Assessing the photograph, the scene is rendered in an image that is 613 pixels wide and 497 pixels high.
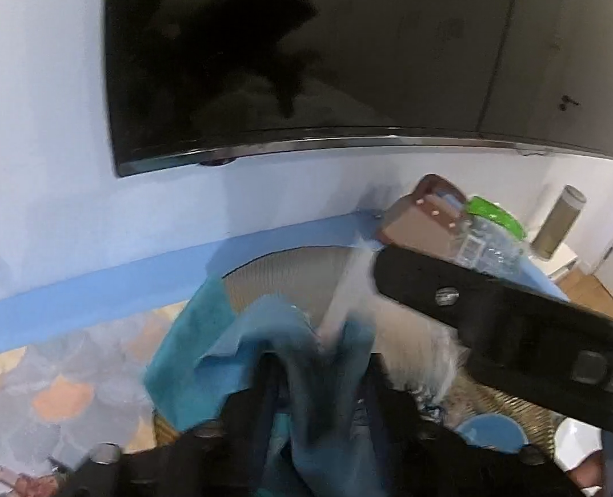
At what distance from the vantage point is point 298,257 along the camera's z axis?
0.270 metres

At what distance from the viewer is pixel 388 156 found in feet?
1.364

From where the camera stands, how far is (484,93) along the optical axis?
0.841 feet

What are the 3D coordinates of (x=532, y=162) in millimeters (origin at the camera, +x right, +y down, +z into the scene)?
(453, -181, 593)

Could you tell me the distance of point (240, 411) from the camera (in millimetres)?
87

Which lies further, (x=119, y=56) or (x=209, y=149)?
(x=209, y=149)

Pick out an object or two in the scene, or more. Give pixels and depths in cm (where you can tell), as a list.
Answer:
- blurred blue cloth [321, 440]
- teal towel [184, 349]: 17.5 cm
- ribbed golden basket [287, 269]: 26.6 cm

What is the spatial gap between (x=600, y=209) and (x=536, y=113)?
122.5 centimetres

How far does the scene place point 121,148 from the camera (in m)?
0.168

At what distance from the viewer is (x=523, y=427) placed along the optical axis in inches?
8.25

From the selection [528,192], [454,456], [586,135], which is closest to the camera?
[454,456]

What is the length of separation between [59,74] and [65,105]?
2.8cm

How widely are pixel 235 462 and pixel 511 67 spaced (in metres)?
0.348

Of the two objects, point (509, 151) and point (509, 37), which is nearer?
point (509, 37)

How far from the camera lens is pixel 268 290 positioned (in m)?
0.255

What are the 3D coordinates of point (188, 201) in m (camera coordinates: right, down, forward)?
(-0.116, -0.047, 0.334)

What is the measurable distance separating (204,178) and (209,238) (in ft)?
0.245

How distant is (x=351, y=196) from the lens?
1.427ft
